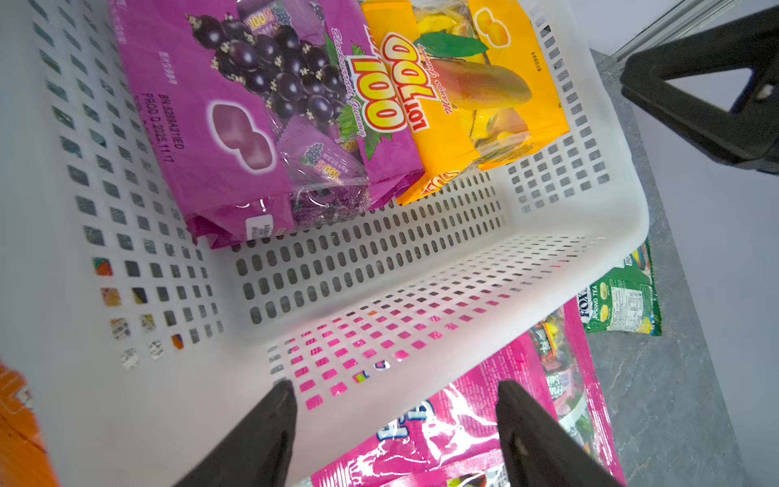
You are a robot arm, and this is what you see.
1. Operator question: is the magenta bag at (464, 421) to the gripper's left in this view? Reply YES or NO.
NO
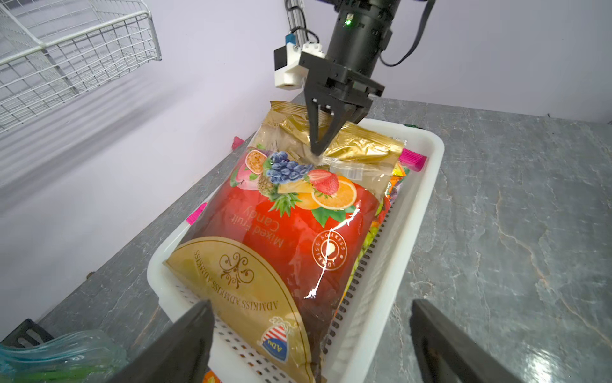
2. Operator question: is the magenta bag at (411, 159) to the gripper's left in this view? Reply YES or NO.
NO
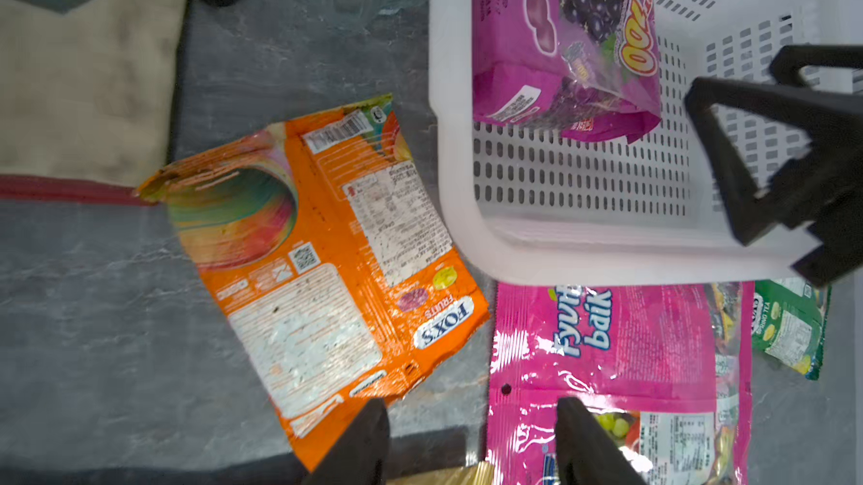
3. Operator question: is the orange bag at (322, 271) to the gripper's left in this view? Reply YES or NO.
YES
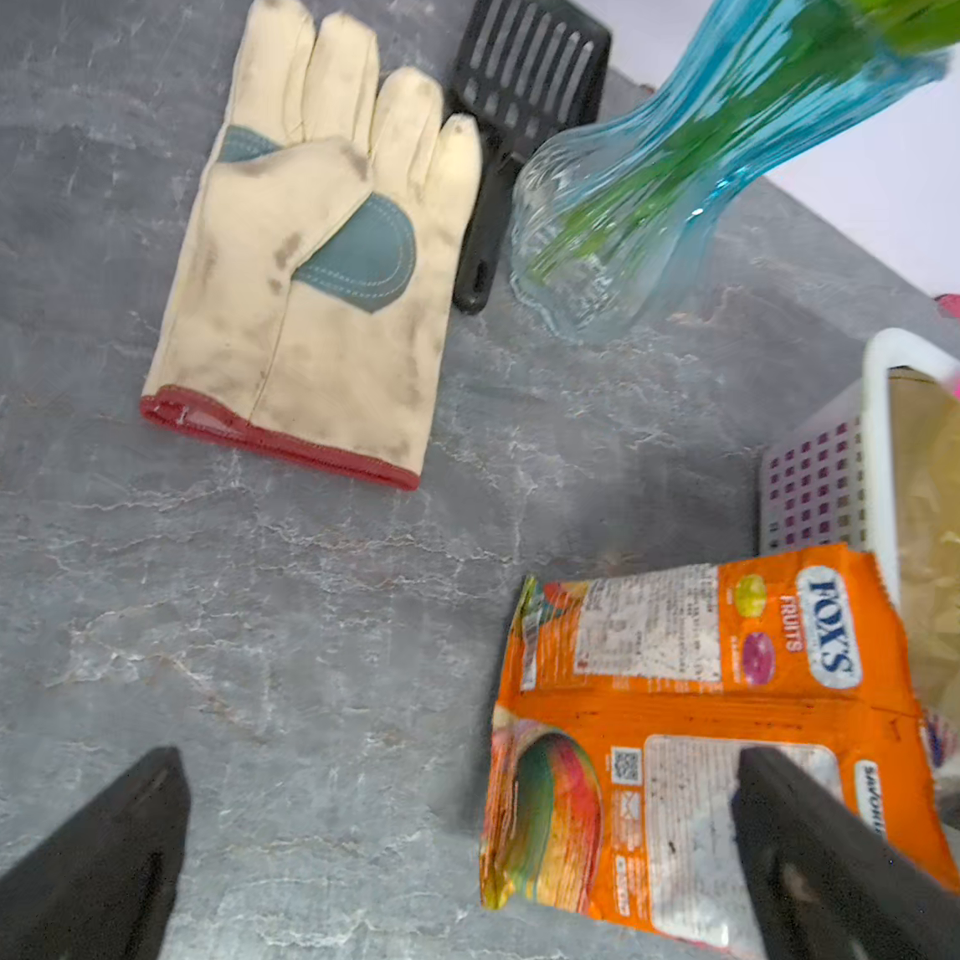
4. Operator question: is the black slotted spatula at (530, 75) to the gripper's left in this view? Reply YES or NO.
NO
